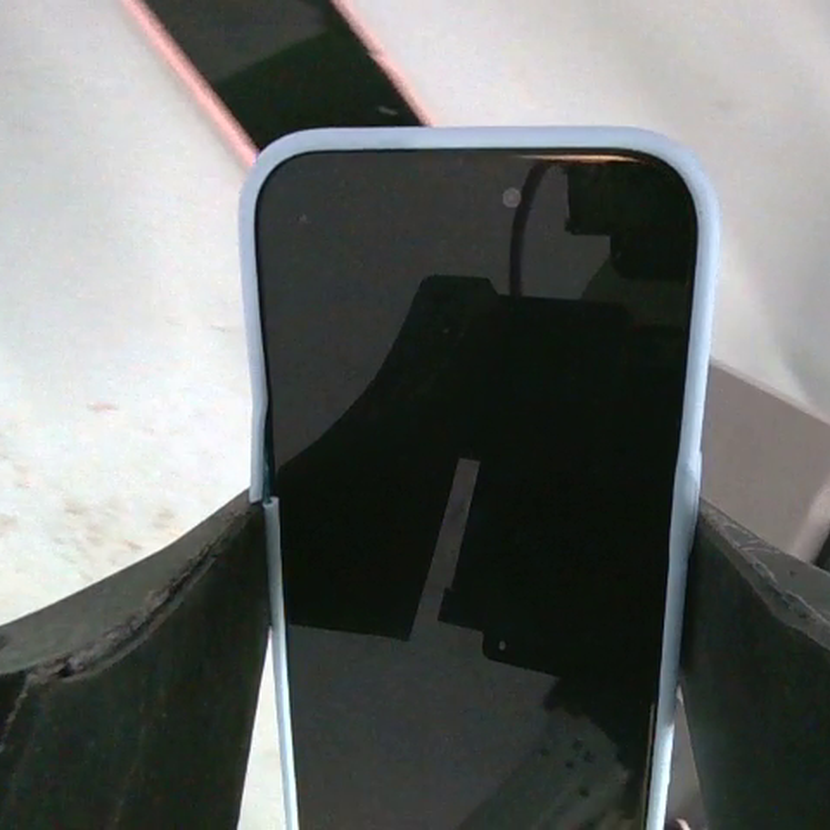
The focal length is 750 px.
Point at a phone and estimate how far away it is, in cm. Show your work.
Position in the image: (479, 260)
Edges: (253, 478), (697, 478)
Span in the image = 697 - 253 = 444 px
True span: about 7.1 cm
Distance from the camera = focal length * true span / span in the image = 750 * 7.1 / 444 = 12.0 cm
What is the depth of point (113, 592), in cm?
9.3
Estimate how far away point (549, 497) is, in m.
0.114
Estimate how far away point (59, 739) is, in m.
0.064
